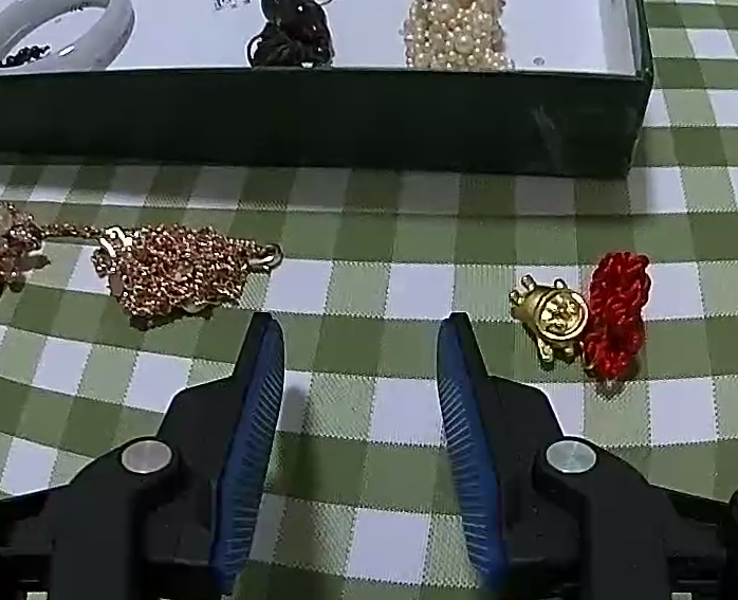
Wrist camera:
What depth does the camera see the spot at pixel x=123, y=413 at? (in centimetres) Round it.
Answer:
Approximately 14 centimetres.
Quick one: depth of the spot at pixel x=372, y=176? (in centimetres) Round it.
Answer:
Approximately 17 centimetres.
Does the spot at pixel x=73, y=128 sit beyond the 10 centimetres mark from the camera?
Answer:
Yes.
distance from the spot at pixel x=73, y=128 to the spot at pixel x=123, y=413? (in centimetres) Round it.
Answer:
Approximately 9 centimetres.
